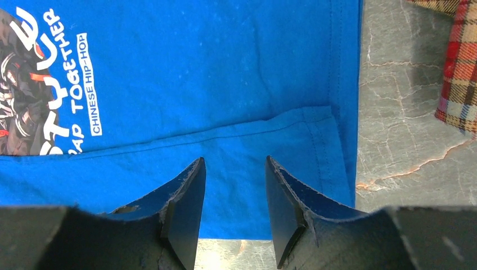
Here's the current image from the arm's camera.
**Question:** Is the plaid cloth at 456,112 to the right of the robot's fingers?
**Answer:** Yes.

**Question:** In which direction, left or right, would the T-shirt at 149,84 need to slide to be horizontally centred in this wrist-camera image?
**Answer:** Right.

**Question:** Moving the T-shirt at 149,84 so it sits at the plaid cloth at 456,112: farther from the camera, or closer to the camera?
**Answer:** Closer.

